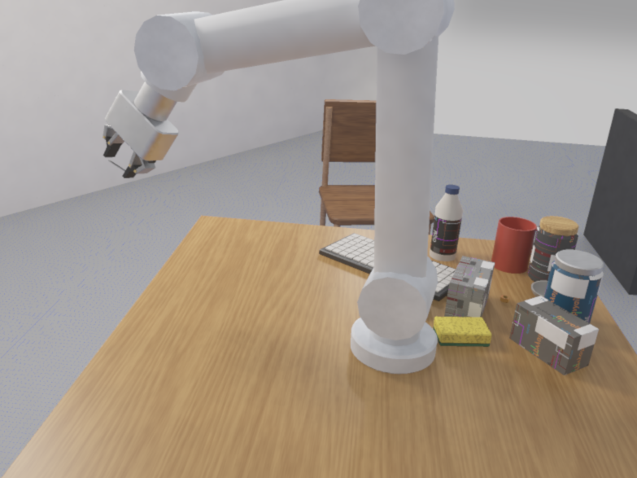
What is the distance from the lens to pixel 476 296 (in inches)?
41.92

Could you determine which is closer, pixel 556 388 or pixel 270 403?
pixel 270 403

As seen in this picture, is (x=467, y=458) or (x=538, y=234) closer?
(x=467, y=458)

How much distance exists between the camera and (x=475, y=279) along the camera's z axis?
3.572 ft

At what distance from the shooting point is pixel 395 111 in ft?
2.678

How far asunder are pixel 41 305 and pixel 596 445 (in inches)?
91.82

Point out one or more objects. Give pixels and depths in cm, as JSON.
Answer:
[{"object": "box", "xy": [469, 288], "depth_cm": 106.4}, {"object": "bottle", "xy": [447, 225], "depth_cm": 129.9}, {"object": "sponge", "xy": [462, 331], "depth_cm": 102.4}]

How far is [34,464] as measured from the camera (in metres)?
0.744

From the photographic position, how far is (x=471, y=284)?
1.071 metres

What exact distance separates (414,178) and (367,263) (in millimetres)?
441

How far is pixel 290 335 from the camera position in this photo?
1.033 meters

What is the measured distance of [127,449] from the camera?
774 mm

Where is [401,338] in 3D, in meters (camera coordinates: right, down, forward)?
(0.129, 0.154, 0.928)

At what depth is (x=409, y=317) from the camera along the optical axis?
0.909 m

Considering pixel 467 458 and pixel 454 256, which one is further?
pixel 454 256

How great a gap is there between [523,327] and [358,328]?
0.285m

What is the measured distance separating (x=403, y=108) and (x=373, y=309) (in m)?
0.309

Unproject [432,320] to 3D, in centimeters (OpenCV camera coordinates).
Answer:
(21.0, 15.0, 110.2)
